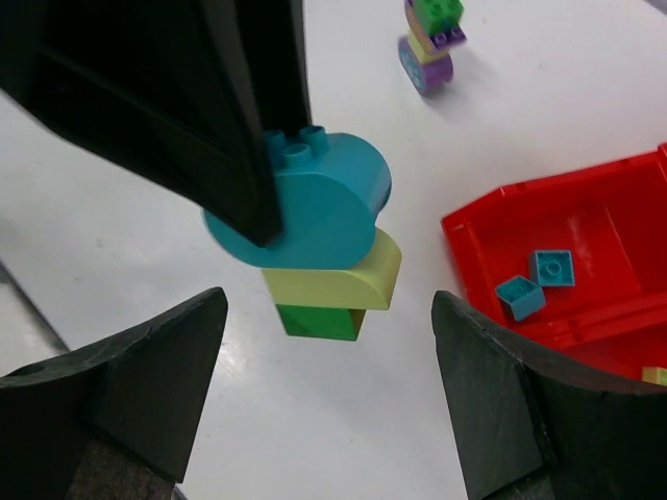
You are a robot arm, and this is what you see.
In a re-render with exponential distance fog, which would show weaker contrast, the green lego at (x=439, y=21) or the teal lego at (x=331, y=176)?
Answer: the green lego
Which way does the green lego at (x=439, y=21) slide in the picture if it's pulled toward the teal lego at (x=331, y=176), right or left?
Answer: left
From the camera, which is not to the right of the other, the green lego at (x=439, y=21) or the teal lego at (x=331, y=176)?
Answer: the teal lego
